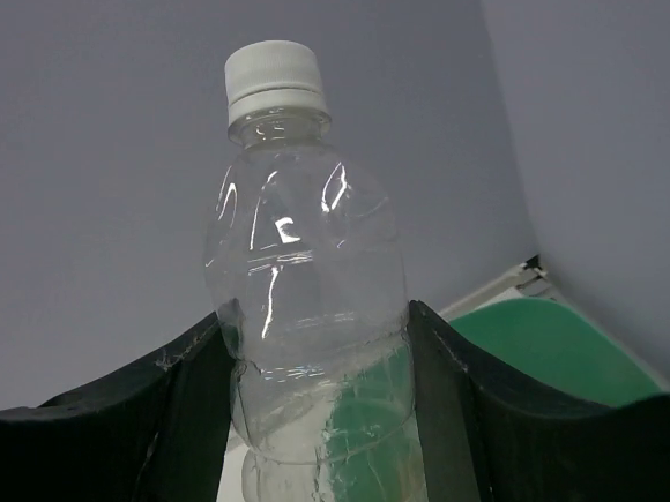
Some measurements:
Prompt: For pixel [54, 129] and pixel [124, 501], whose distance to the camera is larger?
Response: pixel [54, 129]

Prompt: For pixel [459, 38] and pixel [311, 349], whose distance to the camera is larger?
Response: pixel [459, 38]

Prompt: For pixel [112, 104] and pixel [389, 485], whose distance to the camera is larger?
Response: pixel [112, 104]

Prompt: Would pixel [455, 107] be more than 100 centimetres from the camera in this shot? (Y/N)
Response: N

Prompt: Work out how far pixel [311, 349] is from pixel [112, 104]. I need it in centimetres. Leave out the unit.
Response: 41.7

